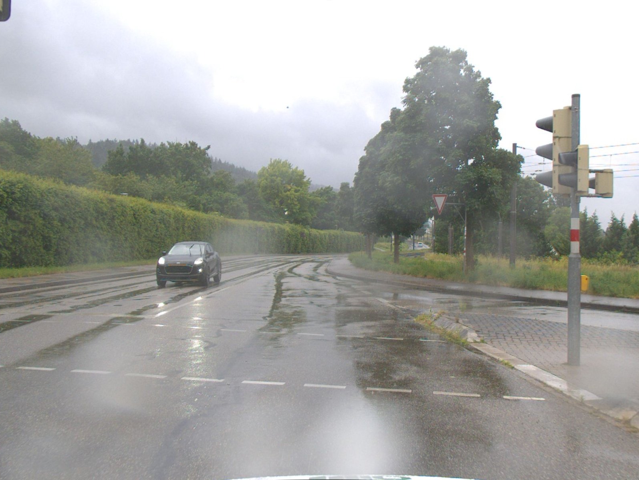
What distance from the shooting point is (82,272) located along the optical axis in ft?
94.9

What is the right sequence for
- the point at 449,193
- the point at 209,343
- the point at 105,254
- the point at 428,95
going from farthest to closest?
the point at 105,254 → the point at 428,95 → the point at 449,193 → the point at 209,343

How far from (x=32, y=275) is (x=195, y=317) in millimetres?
15361

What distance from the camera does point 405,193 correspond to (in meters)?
27.6

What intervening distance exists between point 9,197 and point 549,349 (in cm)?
2360

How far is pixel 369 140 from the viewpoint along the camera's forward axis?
38.4 m

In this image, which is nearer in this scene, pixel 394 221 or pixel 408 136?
pixel 408 136

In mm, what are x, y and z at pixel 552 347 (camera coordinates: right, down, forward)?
(3611, 1577, 9974)

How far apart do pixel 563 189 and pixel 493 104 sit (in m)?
19.7

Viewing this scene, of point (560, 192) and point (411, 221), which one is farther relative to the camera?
point (411, 221)

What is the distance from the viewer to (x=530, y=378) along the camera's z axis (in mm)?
7585

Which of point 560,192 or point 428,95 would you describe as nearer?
point 560,192

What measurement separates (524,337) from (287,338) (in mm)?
3886

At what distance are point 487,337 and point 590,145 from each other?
142 inches

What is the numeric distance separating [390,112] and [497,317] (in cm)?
2695

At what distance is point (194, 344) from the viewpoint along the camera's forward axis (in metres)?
9.74

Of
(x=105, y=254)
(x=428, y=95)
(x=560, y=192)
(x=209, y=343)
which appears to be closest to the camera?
(x=560, y=192)

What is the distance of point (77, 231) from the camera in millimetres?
32463

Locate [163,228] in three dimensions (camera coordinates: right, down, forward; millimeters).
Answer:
(-11443, -803, 47430)

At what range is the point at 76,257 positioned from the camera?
32.6 metres

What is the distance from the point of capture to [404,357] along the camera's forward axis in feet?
28.8

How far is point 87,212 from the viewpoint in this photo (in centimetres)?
3354

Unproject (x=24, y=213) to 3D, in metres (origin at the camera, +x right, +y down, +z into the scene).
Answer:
(-12.50, -1.08, 27.50)
